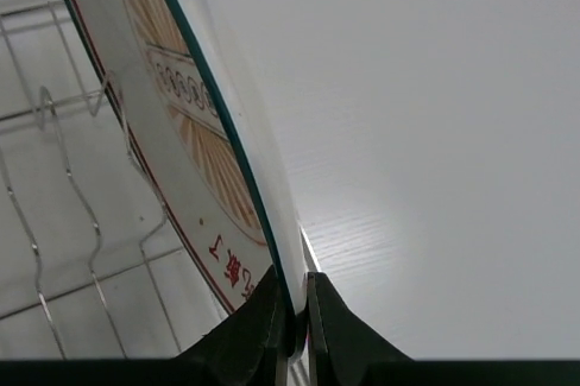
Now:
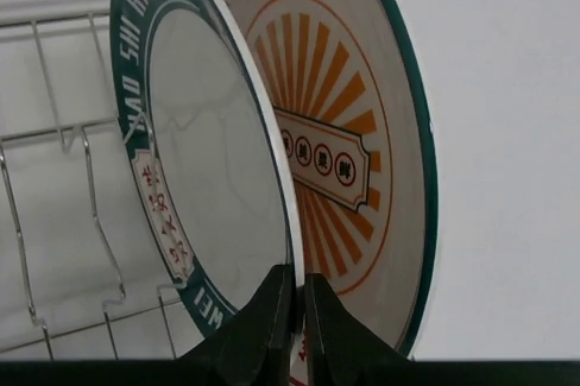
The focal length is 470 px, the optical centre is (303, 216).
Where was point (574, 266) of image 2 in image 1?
[506, 218]
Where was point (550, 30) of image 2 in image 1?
[455, 1]
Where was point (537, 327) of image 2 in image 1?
[476, 279]
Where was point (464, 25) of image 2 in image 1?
[370, 3]
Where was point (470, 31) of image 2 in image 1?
[376, 8]
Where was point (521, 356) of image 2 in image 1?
[463, 309]
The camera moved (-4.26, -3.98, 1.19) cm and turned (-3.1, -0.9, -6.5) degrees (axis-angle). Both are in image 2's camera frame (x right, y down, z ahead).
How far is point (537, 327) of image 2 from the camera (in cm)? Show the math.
Same point in image 1: (476, 279)
Lens distortion: small
Without the rotation = (476, 279) rotated by (3.1, 0.9, 6.5) degrees = (476, 273)
Shift in x = 476 - 537 = -61 px
Pixels from centre = 476 - 303 = 173 px
Depth = (focal length * move right - pixels from centre * move ahead) / shift = (470 * (-4.26) - 173 * 1.19) / (-61) = (-2002.2 - 205.87) / (-61) = -2208.07 / (-61) = 36.2 cm
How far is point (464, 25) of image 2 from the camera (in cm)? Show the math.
Same point in image 1: (370, 3)
Lens distortion: small
Without the rotation = (370, 3) rotated by (3.1, 0.9, 6.5) degrees = (405, -19)
Shift in x = 405 - 464 = -59 px
Pixels from centre = 405 - 303 = 102 px
Depth = (focal length * move right - pixels from centre * move ahead) / shift = (470 * (-4.26) - 102 * 1.19) / (-59) = (-2002.2 - 121.38) / (-59) = -2123.58 / (-59) = 36.0 cm
